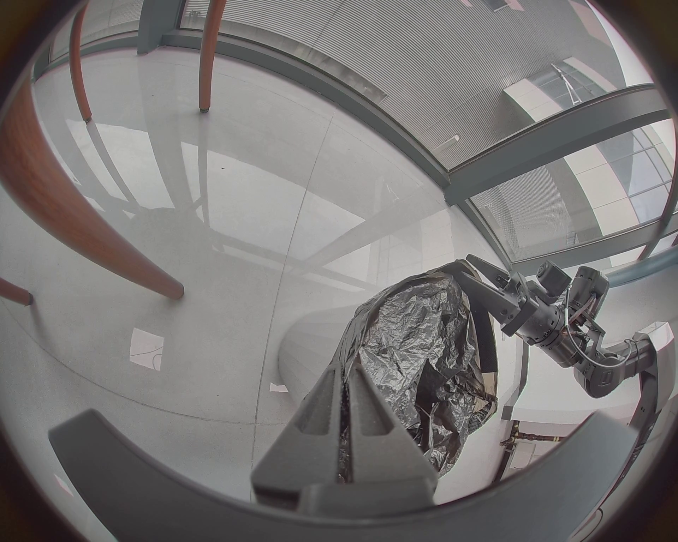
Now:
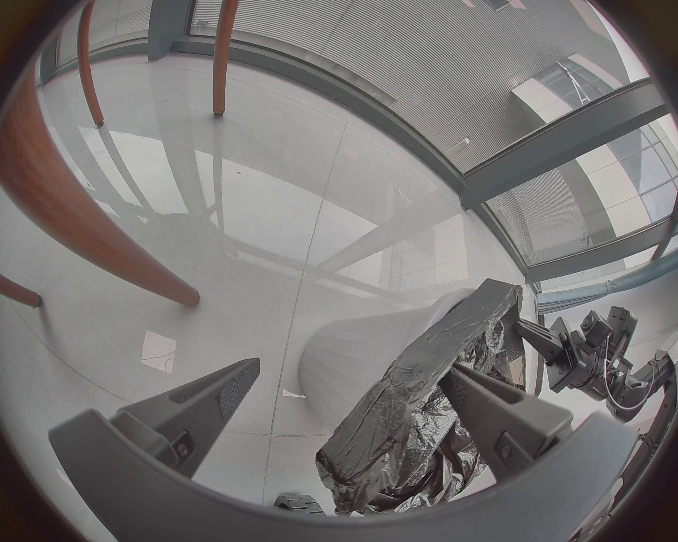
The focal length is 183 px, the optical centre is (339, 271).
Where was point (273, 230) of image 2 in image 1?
[256, 224]
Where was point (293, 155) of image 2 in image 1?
[277, 150]
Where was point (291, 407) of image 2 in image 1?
[274, 396]
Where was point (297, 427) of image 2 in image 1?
[281, 416]
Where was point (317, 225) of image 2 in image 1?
[299, 219]
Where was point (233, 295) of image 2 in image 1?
[217, 288]
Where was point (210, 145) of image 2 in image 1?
[196, 140]
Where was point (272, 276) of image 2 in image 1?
[254, 269]
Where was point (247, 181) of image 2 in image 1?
[231, 176]
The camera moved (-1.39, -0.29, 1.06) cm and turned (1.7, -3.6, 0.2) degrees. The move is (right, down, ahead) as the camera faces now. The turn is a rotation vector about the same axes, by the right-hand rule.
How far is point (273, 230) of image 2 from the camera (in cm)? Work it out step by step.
In image 1: (256, 224)
Lens distortion: small
Without the rotation = (256, 224) rotated by (-1.7, 3.6, -0.2) degrees = (270, 231)
Parallax in x = 270 − 273 = -3 px, too small to triangulate
Depth by eye ≈ 30.3 cm
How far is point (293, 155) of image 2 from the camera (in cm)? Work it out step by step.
In image 1: (277, 150)
Lens distortion: too large to triangulate
Depth by eye ≈ 35.9 cm
